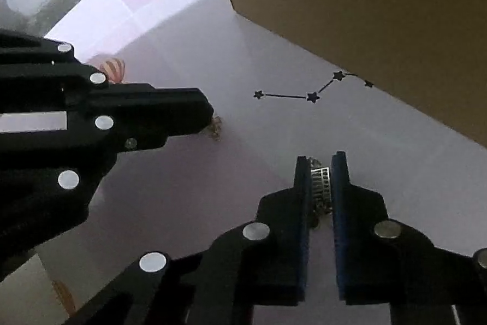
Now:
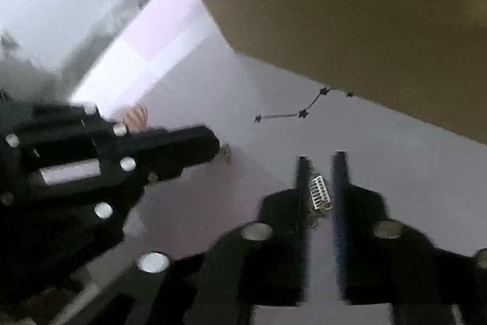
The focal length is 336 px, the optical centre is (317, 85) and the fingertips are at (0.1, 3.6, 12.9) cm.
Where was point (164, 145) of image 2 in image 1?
[148, 105]
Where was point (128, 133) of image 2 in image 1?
[107, 83]
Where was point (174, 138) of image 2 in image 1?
[162, 99]
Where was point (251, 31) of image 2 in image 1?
out of view
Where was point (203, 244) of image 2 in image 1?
[198, 240]
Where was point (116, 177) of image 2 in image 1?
[86, 136]
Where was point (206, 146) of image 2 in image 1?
[197, 113]
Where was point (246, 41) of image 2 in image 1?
[254, 5]
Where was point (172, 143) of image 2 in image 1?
[159, 104]
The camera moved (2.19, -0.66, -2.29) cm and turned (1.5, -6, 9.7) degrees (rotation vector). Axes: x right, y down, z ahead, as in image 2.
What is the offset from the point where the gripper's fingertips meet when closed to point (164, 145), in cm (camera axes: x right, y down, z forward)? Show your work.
Same point in image 1: (148, 105)
Lens distortion: large, but it mostly cancels out here
Without the rotation = (148, 105) rotated by (-1.5, 6, -9.7) degrees = (196, 137)
Parallax in x = 196 - 164 = 32 px
Pixels from centre = 196 - 317 = -121 px
Depth = (focal length · move right - pixels from centre · move ahead) / parallax = (336 · 2.19 - (-121) · (-2.29)) / 32 = (735.84 - 277.09) / 32 = 458.75 / 32 = 14.3 cm
Right of the camera ≈ -7.1 cm
Down from the camera ≈ 2.8 cm
From the fingertips = (right, down, depth) - fingertips = (-7.1, 2.8, 14.3) - (0.1, 3.6, 12.9) = (-7.2, -0.8, 1.4) cm
If I closed now, would that point be between the fingertips? no
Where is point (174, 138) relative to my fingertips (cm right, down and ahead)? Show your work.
Same point in image 1: (162, 99)
Lens distortion: large, but it mostly cancels out here
Without the rotation = (162, 99) rotated by (-1.5, 6, -9.7) degrees = (207, 129)
Parallax in x = 207 - 174 = 33 px
Pixels from centre = 207 - 317 = -110 px
Depth = (focal length · move right - pixels from centre · move ahead) / parallax = (336 · 2.19 - (-110) · (-2.29)) / 33 = (735.84 - 251.9) / 33 = 483.94 / 33 = 14.7 cm
Right of the camera ≈ -6.7 cm
Down from the camera ≈ 2.5 cm
From the fingertips = (right, down, depth) - fingertips = (-6.7, 2.5, 14.7) - (0.1, 3.6, 12.9) = (-6.8, -1.1, 1.8) cm
If I closed now, would that point be between the fingertips? no
